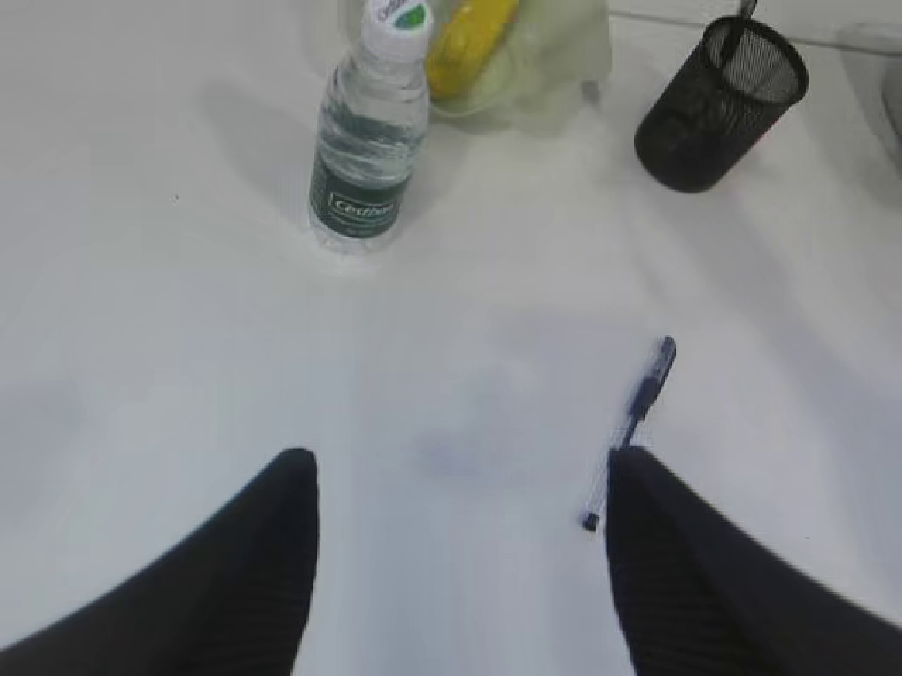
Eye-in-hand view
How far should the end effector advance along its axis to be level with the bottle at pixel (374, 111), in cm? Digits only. 26.1
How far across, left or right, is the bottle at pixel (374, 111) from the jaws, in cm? 4.3 to the left
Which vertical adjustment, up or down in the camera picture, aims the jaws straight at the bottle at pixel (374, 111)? up
